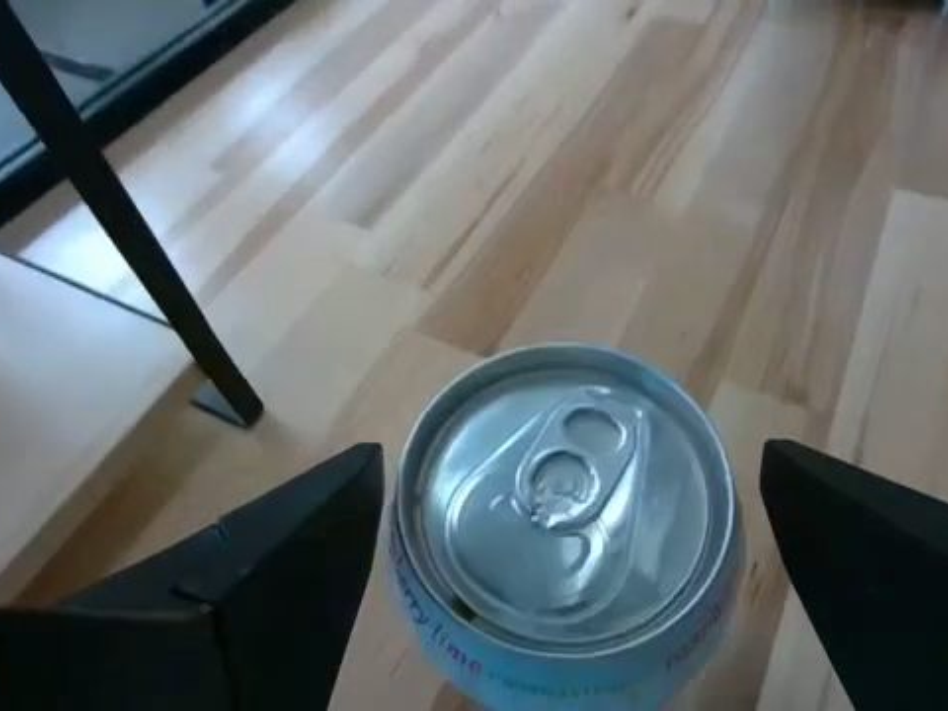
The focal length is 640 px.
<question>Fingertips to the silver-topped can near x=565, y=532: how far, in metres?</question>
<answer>about 0.011 m</answer>
